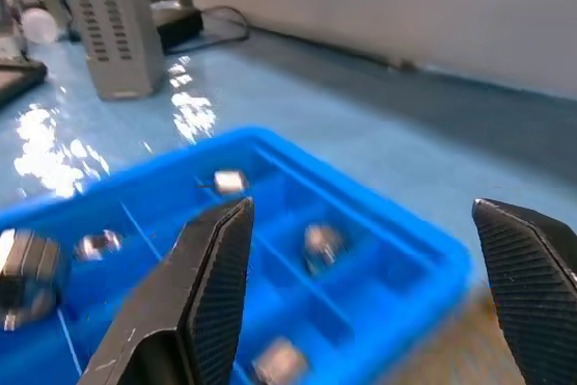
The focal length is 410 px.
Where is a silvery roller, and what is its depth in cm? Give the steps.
Location: (29, 269)
Edges: (29, 230), (29, 321)
Apparent size = 321 - 230 = 91 px
Physical size: about 4.2 cm
Distance from the camera = focal length * physical size / apparent size = 410 * 4.2 / 91 = 18.9 cm
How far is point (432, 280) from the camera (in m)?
0.207
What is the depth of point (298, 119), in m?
0.522
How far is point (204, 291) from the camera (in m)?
0.068
